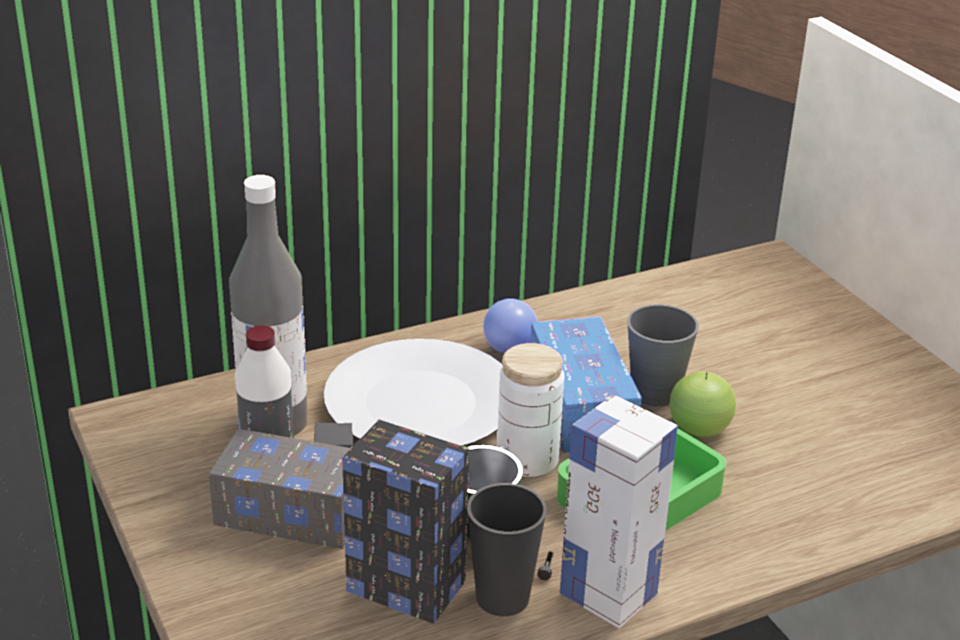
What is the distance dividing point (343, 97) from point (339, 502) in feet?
2.12

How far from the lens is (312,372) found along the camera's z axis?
1739mm

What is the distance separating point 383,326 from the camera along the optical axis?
2104mm

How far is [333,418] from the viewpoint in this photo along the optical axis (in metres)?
1.66

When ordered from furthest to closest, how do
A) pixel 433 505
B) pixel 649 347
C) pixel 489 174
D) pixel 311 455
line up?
pixel 489 174, pixel 649 347, pixel 311 455, pixel 433 505

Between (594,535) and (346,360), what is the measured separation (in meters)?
0.48

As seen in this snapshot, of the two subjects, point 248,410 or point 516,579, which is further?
point 248,410

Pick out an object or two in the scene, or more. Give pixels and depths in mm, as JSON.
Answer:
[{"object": "bottle", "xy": [264, 386], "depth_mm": 1510}, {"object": "box", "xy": [616, 509], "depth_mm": 1325}]

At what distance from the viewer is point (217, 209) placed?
6.196 ft

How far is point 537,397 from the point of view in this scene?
1517 mm

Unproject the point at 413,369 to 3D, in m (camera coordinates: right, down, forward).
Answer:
(-0.079, 0.059, 1.741)

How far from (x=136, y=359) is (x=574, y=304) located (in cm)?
58.6

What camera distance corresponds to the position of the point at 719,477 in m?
1.54

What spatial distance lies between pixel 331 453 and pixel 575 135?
0.77 m

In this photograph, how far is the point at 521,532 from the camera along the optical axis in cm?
133.3

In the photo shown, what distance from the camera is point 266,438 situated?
59.63 inches

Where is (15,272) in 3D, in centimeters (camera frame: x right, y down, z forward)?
(-57.2, -5.9, 180.6)

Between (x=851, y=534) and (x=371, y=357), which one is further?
(x=371, y=357)
